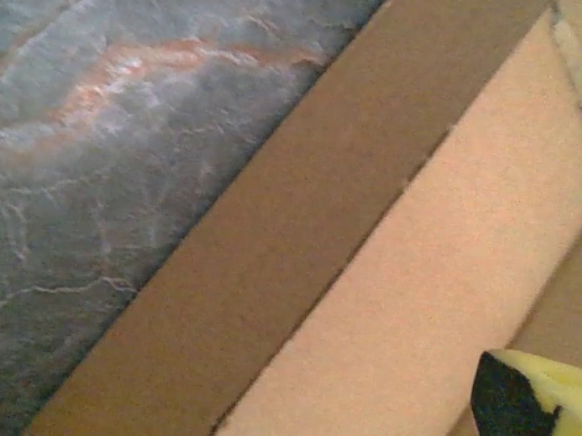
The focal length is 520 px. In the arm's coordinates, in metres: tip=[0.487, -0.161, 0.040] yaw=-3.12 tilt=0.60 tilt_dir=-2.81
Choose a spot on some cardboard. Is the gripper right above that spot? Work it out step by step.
Cardboard: pixel (135, 411)
Going straight down, the gripper lands at: (173, 321)
Offset right in the image ≈ -0.018 m
Offset up in the image ≈ -0.001 m
Image right, in the arm's axes = (cos(yaw), sin(yaw)) = (cos(-3.12), sin(-3.12)) = (-1.000, -0.022)
Image up, in the arm's axes = (-sin(yaw), cos(yaw)) = (0.022, -1.000)
Move = offset right × image right + offset up × image up = -0.018 × (-1.000, -0.022) + (-0.001) × (0.022, -1.000) = (0.018, 0.001) m
Target = tip + move = (0.487, -0.161) + (0.018, 0.001) = (0.505, -0.160) m
Length of the move = √(0.018² + 0.001²) = 0.018 m
Lined up (within 0.02 m)? 0.018 < 0.02, so yes
